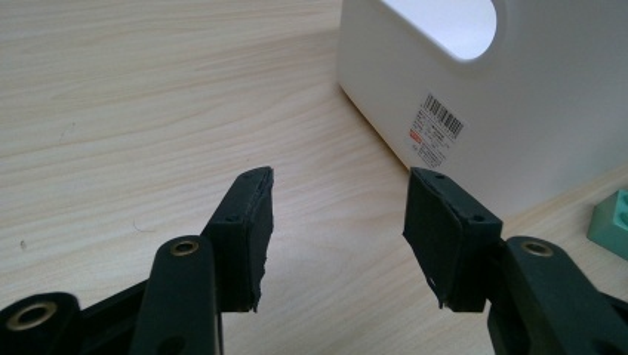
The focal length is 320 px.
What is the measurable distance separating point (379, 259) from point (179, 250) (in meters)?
0.121

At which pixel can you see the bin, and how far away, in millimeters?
(519, 111), 125 millimeters

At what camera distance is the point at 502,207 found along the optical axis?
0.166 metres

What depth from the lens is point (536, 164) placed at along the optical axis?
0.143m

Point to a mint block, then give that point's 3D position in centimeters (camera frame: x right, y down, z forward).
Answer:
(612,222), at (16.5, 2.5, 17.5)

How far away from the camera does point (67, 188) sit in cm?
18.0

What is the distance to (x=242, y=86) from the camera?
0.247 metres

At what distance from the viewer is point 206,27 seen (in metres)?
0.297

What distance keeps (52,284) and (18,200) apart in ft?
0.195

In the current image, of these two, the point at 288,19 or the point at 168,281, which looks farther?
the point at 288,19

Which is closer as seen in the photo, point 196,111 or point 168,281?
point 168,281

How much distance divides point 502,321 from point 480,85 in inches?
3.75

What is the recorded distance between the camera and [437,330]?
0.150 meters

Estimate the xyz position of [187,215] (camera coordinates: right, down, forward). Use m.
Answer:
(-0.069, 0.021, 0.176)

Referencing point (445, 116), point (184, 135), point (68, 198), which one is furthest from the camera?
point (184, 135)

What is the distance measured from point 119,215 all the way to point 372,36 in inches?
6.78

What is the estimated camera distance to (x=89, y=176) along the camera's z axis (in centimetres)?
18.6

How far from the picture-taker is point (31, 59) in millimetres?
248

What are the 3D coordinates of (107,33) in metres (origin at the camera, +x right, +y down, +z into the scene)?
(-0.180, -0.126, 0.279)
